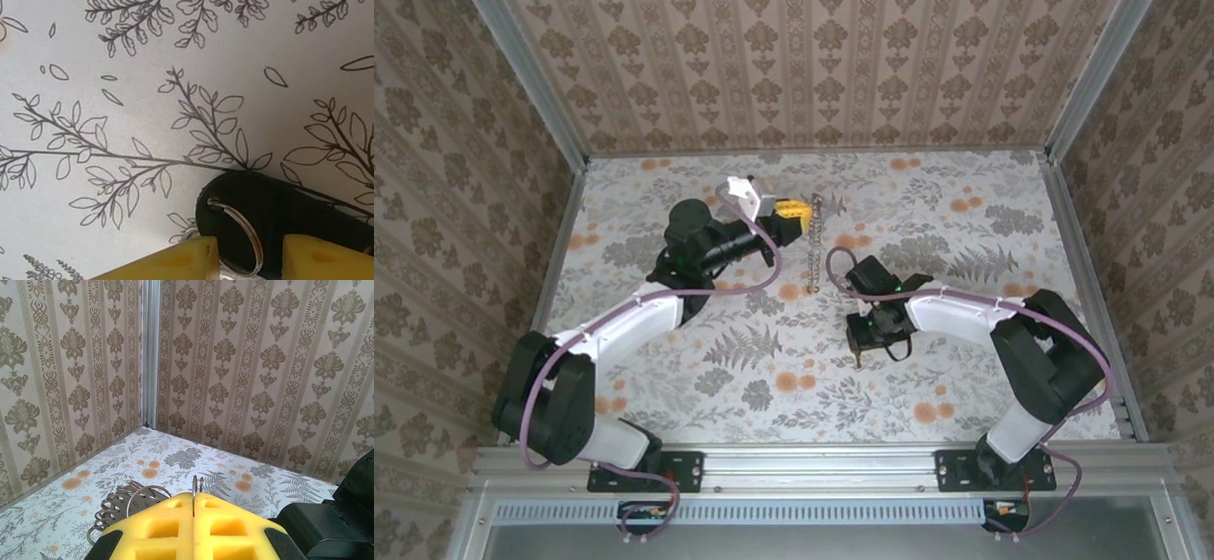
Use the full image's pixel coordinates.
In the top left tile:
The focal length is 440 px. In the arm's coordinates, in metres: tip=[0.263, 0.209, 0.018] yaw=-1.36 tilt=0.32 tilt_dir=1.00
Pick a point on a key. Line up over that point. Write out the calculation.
Key: at (300, 215)
Where the gripper would land: (252, 251)
Gap right in the picture ≈ 0.010 m
Gap up in the picture ≈ 0.008 m
Picture right, in the arm's axes = (cos(yaw), sin(yaw)) = (cos(-1.36), sin(-1.36)) = (0.209, -0.978)
Picture up, in the arm's axes = (-sin(yaw), cos(yaw)) = (0.978, 0.209)
Move = gap right × picture right + gap up × picture up = 0.010 × (0.209, -0.978) + 0.008 × (0.978, 0.209) = (0.010, -0.008) m
New position = tip + move = (0.263, 0.209) + (0.010, -0.008) = (0.273, 0.201) m
Length of the move = √(0.010² + (-0.008)²) = 0.013 m
Lined up to begin with (within 0.02 m)? 0.013 < 0.02, so yes
